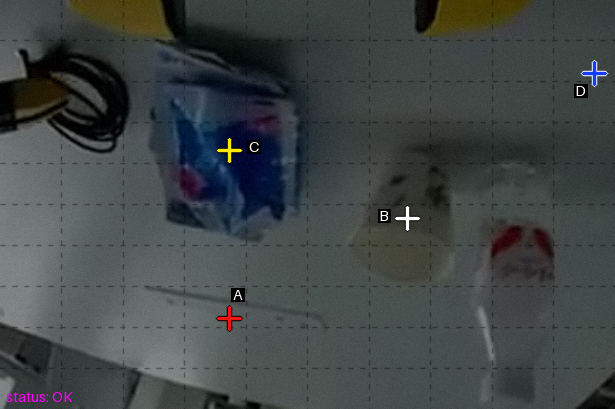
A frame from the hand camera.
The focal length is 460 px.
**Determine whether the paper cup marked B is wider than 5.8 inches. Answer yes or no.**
No

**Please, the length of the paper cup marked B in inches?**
3.6 inches

